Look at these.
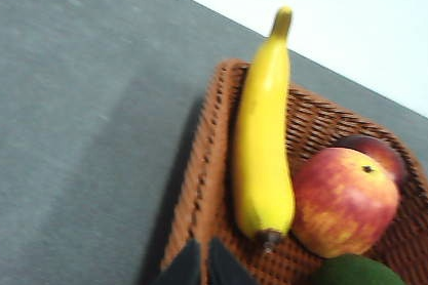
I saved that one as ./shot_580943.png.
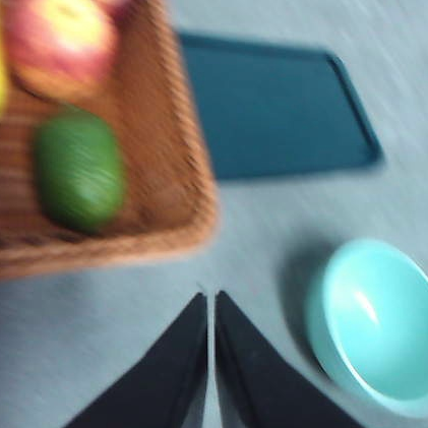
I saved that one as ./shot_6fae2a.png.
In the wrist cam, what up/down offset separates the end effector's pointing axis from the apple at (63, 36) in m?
up by 0.062 m
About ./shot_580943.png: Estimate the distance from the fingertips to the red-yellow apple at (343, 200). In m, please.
0.194 m
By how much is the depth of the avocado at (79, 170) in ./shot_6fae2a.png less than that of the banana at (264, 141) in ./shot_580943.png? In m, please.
0.058 m
